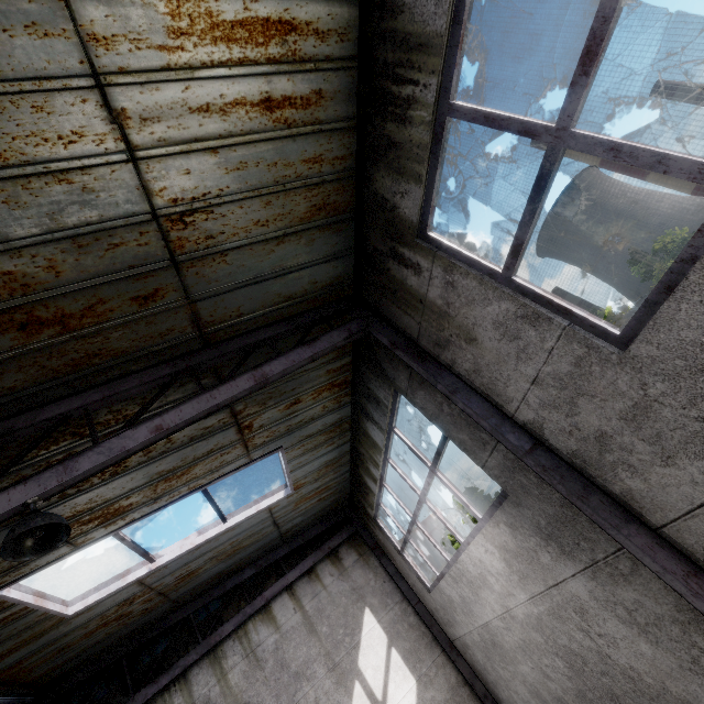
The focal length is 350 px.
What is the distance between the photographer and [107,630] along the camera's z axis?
7.52 m

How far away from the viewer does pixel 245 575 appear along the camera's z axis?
931cm

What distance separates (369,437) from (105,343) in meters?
4.80

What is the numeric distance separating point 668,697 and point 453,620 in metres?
4.83

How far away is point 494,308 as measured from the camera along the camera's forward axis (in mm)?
3219

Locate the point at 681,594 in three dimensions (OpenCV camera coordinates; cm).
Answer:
(249, 183, 266)

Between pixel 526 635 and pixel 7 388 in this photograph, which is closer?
pixel 7 388

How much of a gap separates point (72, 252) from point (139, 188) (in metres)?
0.79

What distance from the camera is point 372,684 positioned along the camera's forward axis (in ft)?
26.2

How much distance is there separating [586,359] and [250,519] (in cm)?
751

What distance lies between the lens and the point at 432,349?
420 centimetres

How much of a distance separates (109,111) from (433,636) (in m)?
11.1

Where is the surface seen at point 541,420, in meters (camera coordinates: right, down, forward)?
(1.80, 0.65, 3.34)

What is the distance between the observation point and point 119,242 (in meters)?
3.15

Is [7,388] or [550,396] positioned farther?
[7,388]

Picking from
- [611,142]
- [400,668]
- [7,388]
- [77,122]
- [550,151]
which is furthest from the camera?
[400,668]

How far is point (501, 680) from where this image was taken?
22.8 ft

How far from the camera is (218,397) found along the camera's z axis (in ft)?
12.5

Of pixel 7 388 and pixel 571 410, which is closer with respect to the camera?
pixel 571 410

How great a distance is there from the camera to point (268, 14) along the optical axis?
2.73 meters

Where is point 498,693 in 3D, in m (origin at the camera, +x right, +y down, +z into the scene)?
(3.08, 7.15, 7.37)

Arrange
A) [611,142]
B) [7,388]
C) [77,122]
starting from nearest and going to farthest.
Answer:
[611,142], [77,122], [7,388]

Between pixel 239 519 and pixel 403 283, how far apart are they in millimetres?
6329
